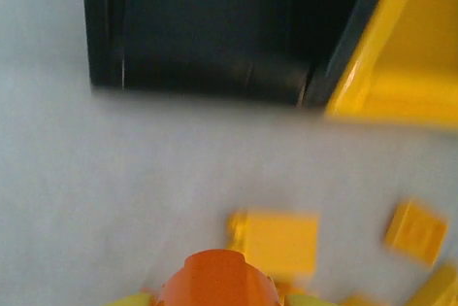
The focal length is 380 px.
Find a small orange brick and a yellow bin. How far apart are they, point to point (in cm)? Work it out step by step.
Small orange brick: at (415, 233), depth ≈ 23.3 cm
Yellow bin: at (441, 58), depth ≈ 24.8 cm
Gap across the image ≈ 11.5 cm
Depth gap = 24.8 - 23.3 = 1.5 cm
Total distance = √(gap across the image² + depth gap²) = √(11.5² + 1.5²) = 11.6 cm
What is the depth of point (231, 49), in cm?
22.2
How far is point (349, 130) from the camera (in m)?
0.239
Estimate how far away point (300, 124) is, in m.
0.232
